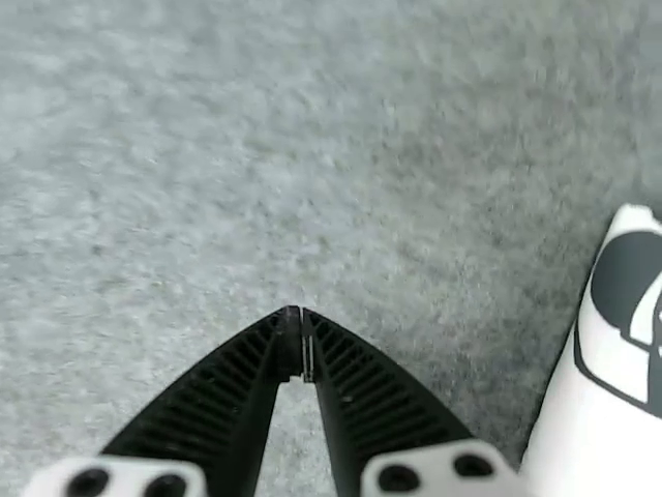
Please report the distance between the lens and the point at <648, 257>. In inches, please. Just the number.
6.7
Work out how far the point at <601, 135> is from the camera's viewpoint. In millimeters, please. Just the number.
169
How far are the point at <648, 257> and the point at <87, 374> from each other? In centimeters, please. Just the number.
22.2
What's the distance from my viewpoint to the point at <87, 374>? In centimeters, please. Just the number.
19.6
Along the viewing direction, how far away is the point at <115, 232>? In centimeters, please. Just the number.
17.8
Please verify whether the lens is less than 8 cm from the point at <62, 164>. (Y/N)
N
